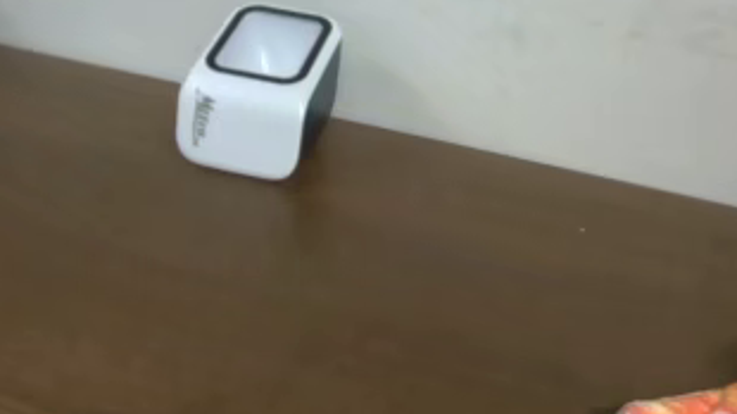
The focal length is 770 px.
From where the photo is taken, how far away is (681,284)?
0.48 m

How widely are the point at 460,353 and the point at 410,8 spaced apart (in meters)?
0.31

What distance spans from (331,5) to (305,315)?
1.008ft

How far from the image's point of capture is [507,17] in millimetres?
586

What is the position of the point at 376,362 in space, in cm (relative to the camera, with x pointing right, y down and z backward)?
(0.5, 7.7, -38.2)

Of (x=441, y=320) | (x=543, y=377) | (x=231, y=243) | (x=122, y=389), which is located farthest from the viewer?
(x=231, y=243)

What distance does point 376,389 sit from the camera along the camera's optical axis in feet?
1.20

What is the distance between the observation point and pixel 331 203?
20.69 inches

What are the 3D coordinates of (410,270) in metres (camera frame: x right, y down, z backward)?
(0.026, 0.038, -0.462)

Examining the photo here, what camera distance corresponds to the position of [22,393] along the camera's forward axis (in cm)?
34.1

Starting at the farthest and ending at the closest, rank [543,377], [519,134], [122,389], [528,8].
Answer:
[519,134] → [528,8] → [543,377] → [122,389]

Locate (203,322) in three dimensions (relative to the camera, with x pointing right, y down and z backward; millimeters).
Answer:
(-84, 59, -398)

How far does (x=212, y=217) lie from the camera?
1.616 feet

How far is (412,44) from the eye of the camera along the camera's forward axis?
619 mm

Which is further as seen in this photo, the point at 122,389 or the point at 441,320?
the point at 441,320

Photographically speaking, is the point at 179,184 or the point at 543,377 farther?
the point at 179,184

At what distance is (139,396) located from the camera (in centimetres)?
34.6

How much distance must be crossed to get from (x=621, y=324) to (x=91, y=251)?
30.4 centimetres

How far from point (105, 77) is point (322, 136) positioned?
21.0cm

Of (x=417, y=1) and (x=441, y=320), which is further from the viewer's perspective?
(x=417, y=1)

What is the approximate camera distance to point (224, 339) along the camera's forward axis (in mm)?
388

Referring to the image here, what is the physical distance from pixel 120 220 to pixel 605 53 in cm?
36.5

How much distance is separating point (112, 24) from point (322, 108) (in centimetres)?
23.0
